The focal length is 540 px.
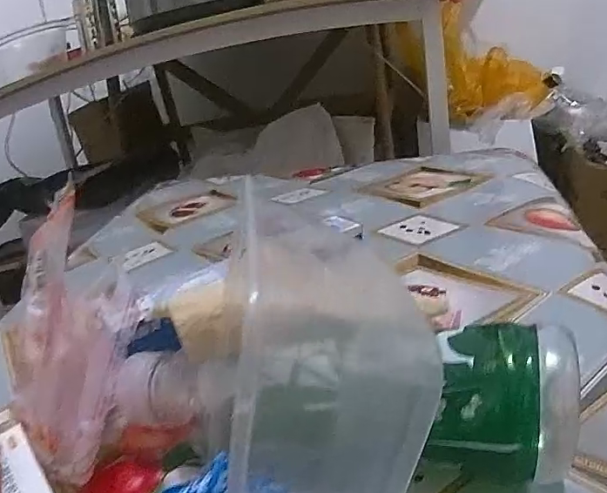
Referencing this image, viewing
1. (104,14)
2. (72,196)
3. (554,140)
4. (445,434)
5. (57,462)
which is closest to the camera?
(445,434)

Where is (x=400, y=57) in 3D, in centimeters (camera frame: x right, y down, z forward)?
(31.1, -67.2, 177.2)

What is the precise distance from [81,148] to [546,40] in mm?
1792

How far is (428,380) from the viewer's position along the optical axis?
11.4 centimetres

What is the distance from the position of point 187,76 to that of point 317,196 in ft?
4.560

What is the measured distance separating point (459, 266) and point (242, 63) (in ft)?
5.289

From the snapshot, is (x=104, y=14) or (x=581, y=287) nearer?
(x=581, y=287)

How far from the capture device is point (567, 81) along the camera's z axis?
1957mm

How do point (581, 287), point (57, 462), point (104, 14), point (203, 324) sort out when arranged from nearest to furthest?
1. point (203, 324)
2. point (57, 462)
3. point (581, 287)
4. point (104, 14)

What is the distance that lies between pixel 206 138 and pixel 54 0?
141.8 centimetres

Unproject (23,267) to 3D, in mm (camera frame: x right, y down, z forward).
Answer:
(-976, 22, 1695)

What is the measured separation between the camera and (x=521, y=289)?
0.370 metres

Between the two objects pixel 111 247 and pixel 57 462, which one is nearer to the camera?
pixel 57 462

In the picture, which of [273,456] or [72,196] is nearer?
[273,456]

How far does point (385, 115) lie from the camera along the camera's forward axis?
156.7 centimetres

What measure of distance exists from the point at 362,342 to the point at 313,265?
0.021m

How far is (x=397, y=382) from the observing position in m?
0.111

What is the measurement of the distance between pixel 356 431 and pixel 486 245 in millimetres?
375

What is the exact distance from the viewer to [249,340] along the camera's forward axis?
0.092 m

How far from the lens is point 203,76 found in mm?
1879

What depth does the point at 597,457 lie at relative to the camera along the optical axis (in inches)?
8.30

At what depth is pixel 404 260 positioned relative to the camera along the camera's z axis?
45.2cm

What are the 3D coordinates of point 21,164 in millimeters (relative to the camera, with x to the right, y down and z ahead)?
(-913, -314, 1571)
